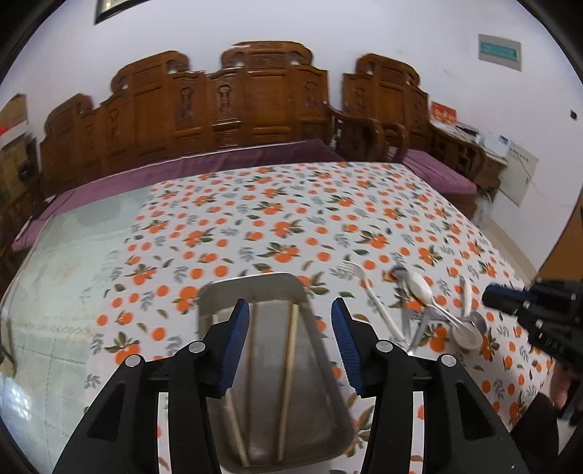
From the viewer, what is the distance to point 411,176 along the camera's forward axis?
649 millimetres

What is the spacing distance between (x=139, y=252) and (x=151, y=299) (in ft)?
0.416

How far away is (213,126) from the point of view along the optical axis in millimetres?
1055

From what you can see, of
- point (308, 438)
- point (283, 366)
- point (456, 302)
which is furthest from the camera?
point (456, 302)

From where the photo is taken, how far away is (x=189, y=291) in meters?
0.302

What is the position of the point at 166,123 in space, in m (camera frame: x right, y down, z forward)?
(-0.703, -0.704, 0.976)

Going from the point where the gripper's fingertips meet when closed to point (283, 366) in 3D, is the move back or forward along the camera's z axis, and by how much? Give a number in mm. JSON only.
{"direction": "forward", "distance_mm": 98}

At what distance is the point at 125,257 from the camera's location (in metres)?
0.348

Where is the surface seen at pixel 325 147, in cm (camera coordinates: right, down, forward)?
(18.9, -54.7, 112.0)

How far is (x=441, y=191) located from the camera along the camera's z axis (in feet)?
2.864

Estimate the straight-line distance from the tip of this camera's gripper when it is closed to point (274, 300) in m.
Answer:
0.169

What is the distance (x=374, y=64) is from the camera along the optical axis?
1002 millimetres

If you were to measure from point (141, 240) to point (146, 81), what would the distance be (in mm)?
1158

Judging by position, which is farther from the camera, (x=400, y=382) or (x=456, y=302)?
(x=456, y=302)

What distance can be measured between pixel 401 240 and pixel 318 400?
0.326 meters

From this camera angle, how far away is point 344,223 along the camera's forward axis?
0.434 metres

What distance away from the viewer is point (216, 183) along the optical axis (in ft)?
1.827

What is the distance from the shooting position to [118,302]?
27.4 centimetres

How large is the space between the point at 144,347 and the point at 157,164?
110.8cm

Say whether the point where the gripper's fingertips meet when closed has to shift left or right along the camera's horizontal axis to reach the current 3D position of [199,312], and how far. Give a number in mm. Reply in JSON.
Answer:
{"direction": "left", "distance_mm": 101}

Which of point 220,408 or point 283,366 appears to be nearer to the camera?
point 220,408

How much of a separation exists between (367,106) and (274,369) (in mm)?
1486

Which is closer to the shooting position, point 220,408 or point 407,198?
point 220,408

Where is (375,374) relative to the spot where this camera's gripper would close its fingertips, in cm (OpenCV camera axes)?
(2.9, 0.8, -6.7)

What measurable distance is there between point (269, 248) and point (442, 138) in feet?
5.001

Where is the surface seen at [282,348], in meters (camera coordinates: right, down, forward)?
(-0.010, 0.118, 0.245)

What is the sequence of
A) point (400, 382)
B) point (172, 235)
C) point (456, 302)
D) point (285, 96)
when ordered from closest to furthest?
1. point (400, 382)
2. point (456, 302)
3. point (172, 235)
4. point (285, 96)
